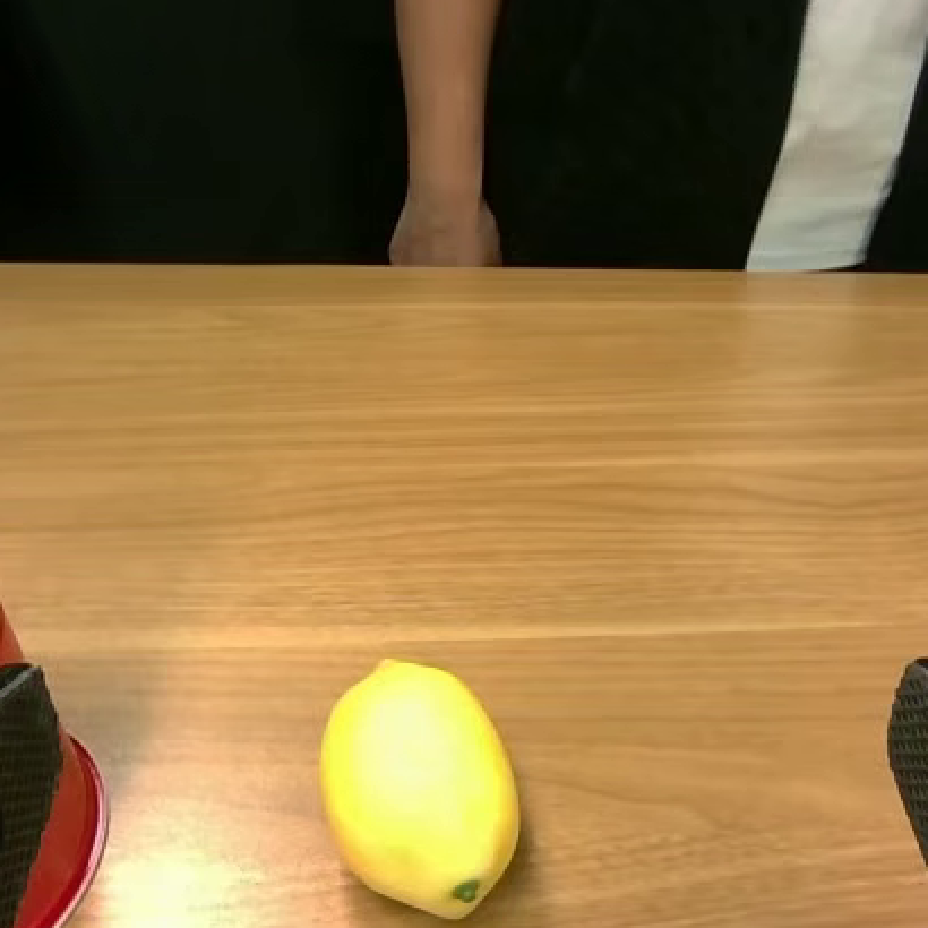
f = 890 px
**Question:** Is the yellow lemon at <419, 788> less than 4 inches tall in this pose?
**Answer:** Yes.

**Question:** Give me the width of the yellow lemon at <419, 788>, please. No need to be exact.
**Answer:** 2 inches.

